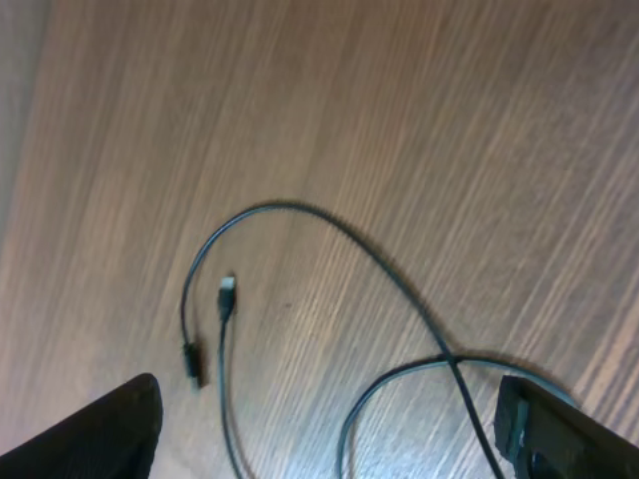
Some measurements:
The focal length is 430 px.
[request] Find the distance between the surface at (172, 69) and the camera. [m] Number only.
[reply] 0.318
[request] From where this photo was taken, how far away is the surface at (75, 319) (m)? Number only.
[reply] 0.378
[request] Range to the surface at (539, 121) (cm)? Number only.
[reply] 18.8
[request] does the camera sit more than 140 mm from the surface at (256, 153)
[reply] Yes
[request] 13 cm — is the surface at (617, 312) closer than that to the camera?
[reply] No
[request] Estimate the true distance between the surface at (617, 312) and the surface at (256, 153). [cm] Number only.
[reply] 21.0
